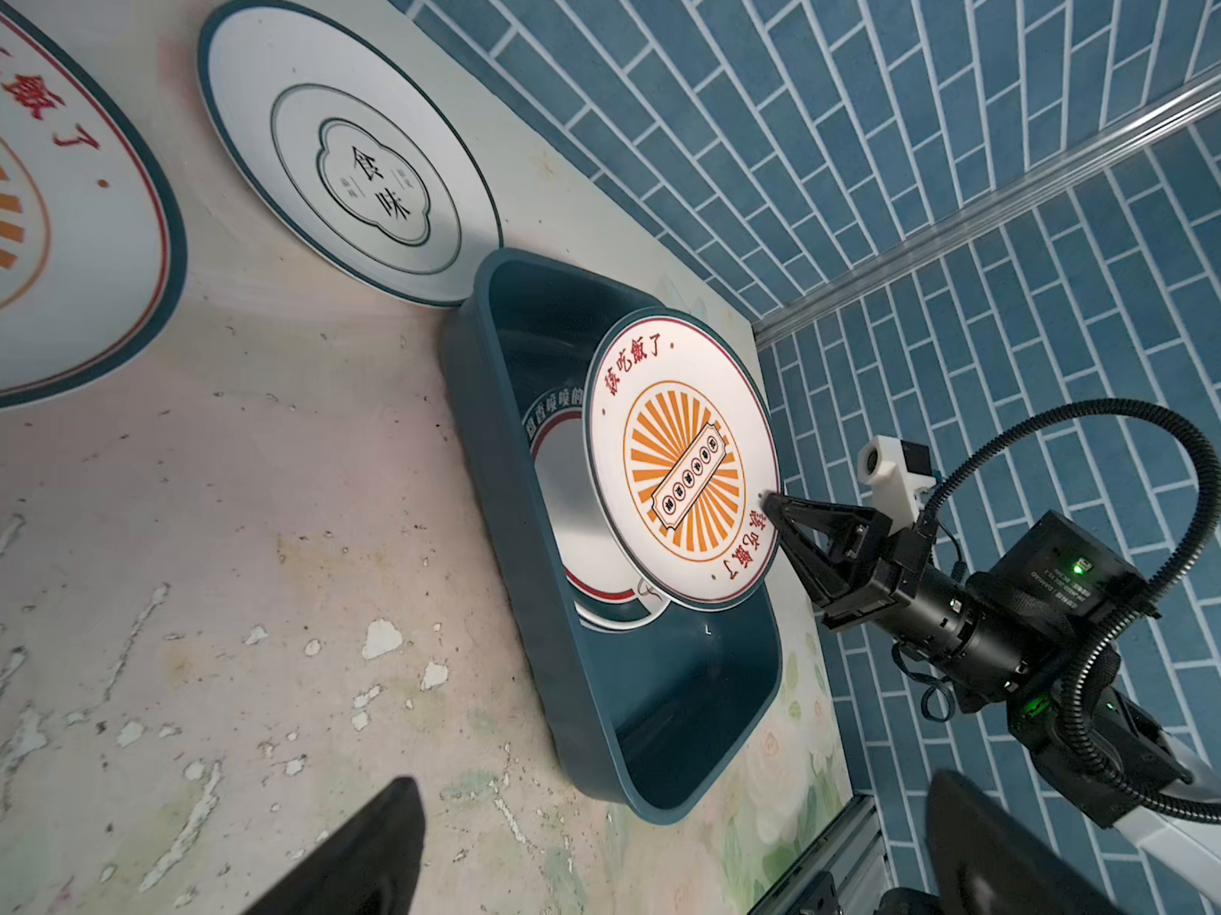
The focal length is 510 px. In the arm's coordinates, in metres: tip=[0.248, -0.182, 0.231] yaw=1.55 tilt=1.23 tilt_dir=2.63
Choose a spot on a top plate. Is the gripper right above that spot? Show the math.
Top plate: at (338, 138)
Where the gripper would land: (228, 810)
Error right in the picture ≈ -0.066 m (measured parallel to the ground, though from here the point appears right of the landing spot)
Error up in the picture ≈ 0.350 m
Picture right, in the arm's axes = (cos(yaw), sin(yaw)) = (cos(1.55), sin(1.55)) = (0.021, 1.000)
Picture up, in the arm's axes = (-sin(yaw), cos(yaw)) = (-1.000, 0.021)
Move = error right · picture right + error up · picture up = -0.066 · (0.021, 1.000) + 0.350 · (-1.000, 0.021) = (-0.351, -0.059) m
New position = tip + move = (0.248, -0.182) + (-0.351, -0.059) = (-0.103, -0.241) m
Distance to move = √((-0.351)² + (-0.059)²) = 0.356 m
Lined up (within 0.02 m)? 0.356 ≥ 0.02, so no
